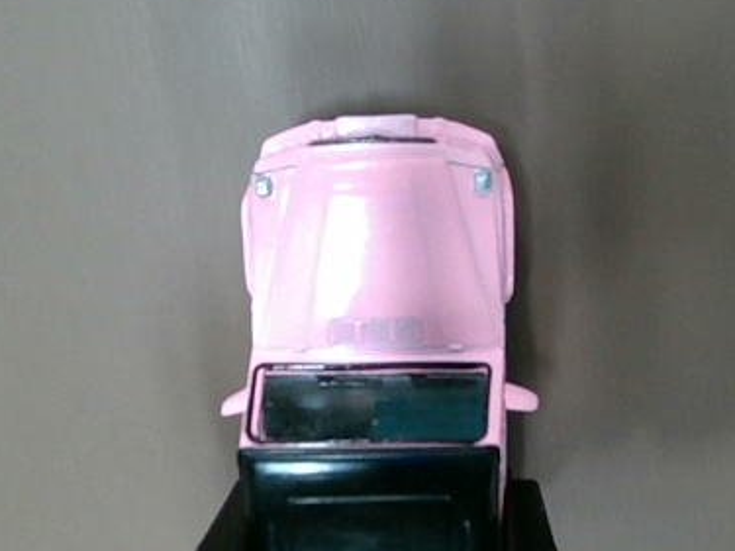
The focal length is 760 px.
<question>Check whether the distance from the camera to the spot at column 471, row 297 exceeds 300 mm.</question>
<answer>no</answer>
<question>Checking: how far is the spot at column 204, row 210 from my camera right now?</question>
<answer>162 mm</answer>
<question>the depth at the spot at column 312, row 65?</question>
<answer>151 mm</answer>
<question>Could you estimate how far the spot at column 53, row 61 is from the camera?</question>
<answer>157 mm</answer>
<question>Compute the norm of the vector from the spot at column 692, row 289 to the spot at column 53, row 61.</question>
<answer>139 mm</answer>
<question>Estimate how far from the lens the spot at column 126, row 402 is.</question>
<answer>176 mm</answer>
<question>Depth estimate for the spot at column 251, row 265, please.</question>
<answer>140 mm</answer>
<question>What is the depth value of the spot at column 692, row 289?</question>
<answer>154 mm</answer>
